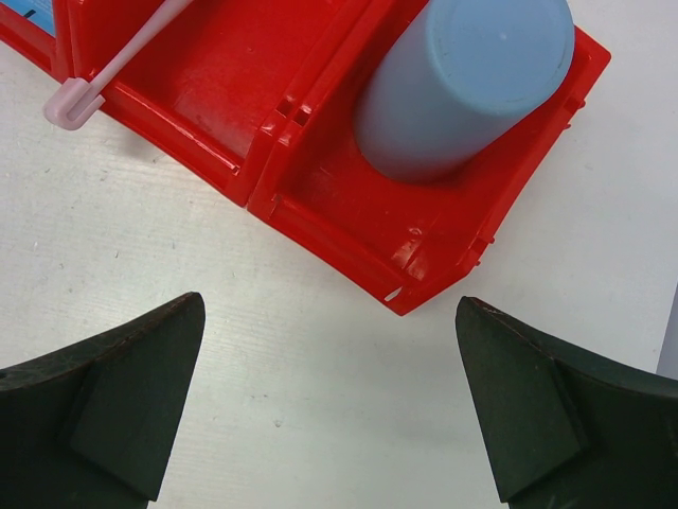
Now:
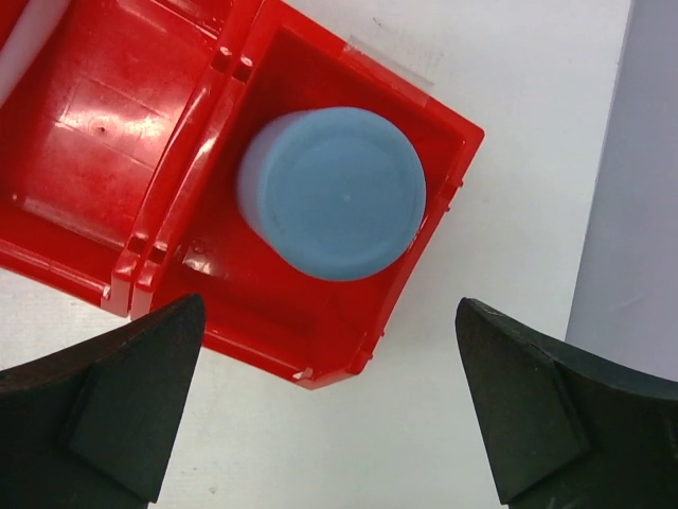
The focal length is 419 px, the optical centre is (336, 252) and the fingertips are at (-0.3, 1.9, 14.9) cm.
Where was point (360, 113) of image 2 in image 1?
out of view
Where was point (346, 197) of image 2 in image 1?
[504, 36]
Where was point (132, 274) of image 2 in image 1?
[275, 134]
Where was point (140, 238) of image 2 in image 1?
[289, 100]
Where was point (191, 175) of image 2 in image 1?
[352, 39]
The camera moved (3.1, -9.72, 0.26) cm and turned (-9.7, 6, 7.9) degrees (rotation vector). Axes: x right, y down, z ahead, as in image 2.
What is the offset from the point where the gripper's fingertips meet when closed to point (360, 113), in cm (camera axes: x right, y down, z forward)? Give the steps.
Match in image 1: out of view, so can't triangulate
Estimated depth ≈ 14.0 cm
Right of the camera = (x − centre x) × depth ÷ focal length = (360 − 336) × 14.0 ÷ 419 = 0.8 cm
Down from the camera = (y − centre y) × depth ÷ focal length = (113 − 252) × 14.0 ÷ 419 = -4.6 cm
From the fingertips = (right, down, depth) − fingertips = (0.8, -4.6, 14.0) − (-0.3, 1.9, 14.9) = (1.1, -6.5, -0.9) cm
Between the fingers? no
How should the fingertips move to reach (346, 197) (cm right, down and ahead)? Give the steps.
Match in image 1: (504, 36)
Lens distortion: small
Corrected for the turn = (504, 36) rotated by (9.7, -6, -7.9) degrees = (433, -74)
Disparity in y = -74 − 197 = -271 px
Pixels from centre = -74 − 252 = -326 px
Depth = (focal length × move down − pixels from centre × move ahead) ÷ disparity = (419 × (-9.72) − (-326) × 0.26) ÷ (-271) = (-4072.68 − (-84.76)) ÷ (-271) = -3987.92 ÷ (-271) = 14.7 cm
Right of the camera = (x − centre x) × depth ÷ focal length = (346 − 336) × 14.7 ÷ 419 = 0.4 cm
Down from the camera = (y − centre y) × depth ÷ focal length = (197 − 252) × 14.7 ÷ 419 = -1.9 cm
From the fingertips = (right, down, depth) − fingertips = (0.4, -1.9, 14.7) − (-0.3, 1.9, 14.9) = (0.7, -3.8, -0.2) cm
Between the fingers? no
